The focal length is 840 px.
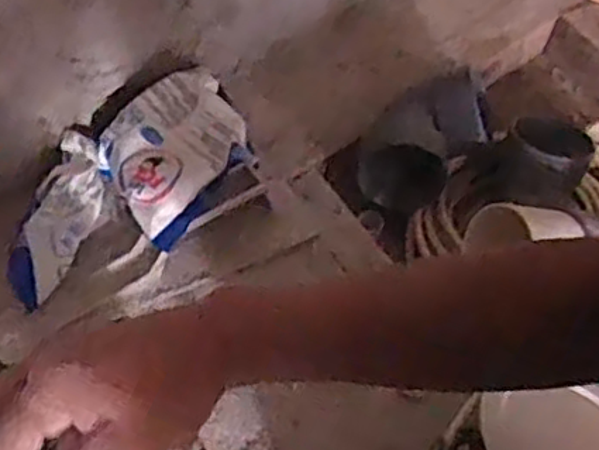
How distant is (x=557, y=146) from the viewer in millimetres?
775

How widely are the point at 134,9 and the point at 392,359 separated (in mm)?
400

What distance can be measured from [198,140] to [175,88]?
0.179 feet

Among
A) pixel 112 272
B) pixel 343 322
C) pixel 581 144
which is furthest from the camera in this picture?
pixel 581 144

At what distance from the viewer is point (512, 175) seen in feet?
2.523

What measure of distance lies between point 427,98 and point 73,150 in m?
0.316

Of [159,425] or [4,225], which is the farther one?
[4,225]

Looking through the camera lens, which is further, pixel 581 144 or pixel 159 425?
pixel 581 144

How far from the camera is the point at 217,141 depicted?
70.4 cm

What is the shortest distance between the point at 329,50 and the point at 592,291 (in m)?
0.468

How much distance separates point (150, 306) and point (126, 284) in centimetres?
3.4

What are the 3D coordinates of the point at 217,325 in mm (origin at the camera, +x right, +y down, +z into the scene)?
(-38, 47, 393)

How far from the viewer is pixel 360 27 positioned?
0.878 m

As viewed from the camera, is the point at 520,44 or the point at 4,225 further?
the point at 520,44

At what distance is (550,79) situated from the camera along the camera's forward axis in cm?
92.8

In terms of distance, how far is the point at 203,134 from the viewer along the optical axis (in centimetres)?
70.7

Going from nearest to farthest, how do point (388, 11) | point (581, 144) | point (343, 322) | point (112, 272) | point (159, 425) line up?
point (159, 425) → point (343, 322) → point (112, 272) → point (581, 144) → point (388, 11)

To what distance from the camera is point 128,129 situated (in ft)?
2.346

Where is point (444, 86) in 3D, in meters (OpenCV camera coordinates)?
(0.129, -0.122, 0.752)

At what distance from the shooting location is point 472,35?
0.899 m

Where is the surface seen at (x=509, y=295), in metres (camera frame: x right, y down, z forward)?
(0.111, 0.037, 0.444)

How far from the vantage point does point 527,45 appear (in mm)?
903

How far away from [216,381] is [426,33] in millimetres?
599
